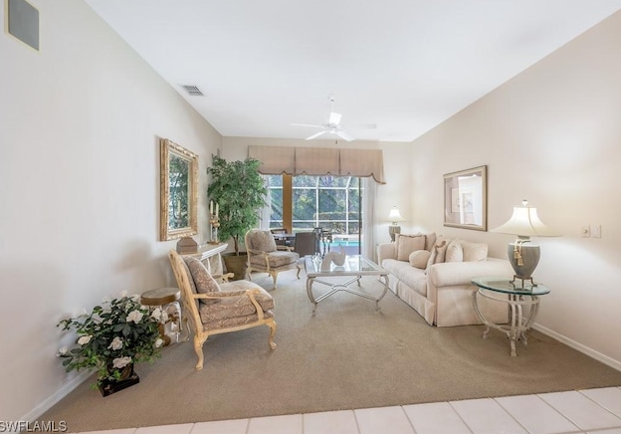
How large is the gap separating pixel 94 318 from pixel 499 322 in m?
4.04

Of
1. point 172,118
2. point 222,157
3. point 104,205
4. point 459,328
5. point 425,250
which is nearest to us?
point 104,205

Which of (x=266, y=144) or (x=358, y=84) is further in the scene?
(x=266, y=144)

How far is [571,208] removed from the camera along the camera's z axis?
2.59 meters

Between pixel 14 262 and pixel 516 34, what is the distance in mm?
4182

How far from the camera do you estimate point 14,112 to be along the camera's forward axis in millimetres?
1563

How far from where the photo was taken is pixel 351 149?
5.99 meters

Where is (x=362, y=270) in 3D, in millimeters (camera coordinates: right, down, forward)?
(699, 713, 3563)

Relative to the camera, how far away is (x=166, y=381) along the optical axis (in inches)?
82.9

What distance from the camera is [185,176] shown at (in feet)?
12.7

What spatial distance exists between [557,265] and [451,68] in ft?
7.85

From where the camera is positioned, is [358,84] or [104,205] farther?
[358,84]

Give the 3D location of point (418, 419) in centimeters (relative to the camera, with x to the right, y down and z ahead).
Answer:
(69, 130, 171)

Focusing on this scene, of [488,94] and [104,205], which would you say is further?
[488,94]

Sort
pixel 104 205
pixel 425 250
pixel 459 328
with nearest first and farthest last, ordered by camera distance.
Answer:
pixel 104 205
pixel 459 328
pixel 425 250

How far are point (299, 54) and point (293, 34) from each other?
1.01 feet

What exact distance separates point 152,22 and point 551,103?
395 centimetres

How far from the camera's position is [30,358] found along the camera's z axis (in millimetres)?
1676

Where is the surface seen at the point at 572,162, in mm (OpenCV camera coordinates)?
(2563, -529, 2586)

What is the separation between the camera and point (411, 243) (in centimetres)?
438

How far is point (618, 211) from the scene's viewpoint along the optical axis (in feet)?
7.26

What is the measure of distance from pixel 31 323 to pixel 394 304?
3627 millimetres

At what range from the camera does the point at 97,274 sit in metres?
2.21
